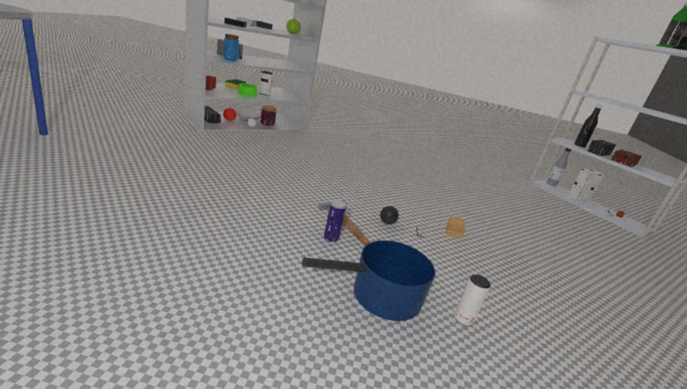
> In this picture, how far from the camera is the point at (x=401, y=279), in meters? No need to be exact.
1.1
> Based on this photo, what's the distance between the cube @ (x=455, y=227) and the can @ (x=471, y=299), in meters? No need to be exact.
0.5
> what depth is the cube @ (x=455, y=227) at
Give it in meters. No need to be exact.
1.4
> What is the direct line distance between the ball @ (x=389, y=215) and the point at (x=324, y=235), in meters? No need to be exact.
0.3
> Is the point at (x=390, y=130) nearer the camera than the pot @ (x=391, y=268), or is it the reverse?
pot @ (x=391, y=268)
> Estimate how far from the lens the can @ (x=471, y=299) is. Give it in meters. No need to be exact.
1.0
> Camera distance of the ball @ (x=389, y=215), in meters? No need to be exact.
1.4
> Give the range difference of the point at (x=216, y=119) relative to the point at (x=548, y=264). Give it in meters. No need to be exact.
0.6
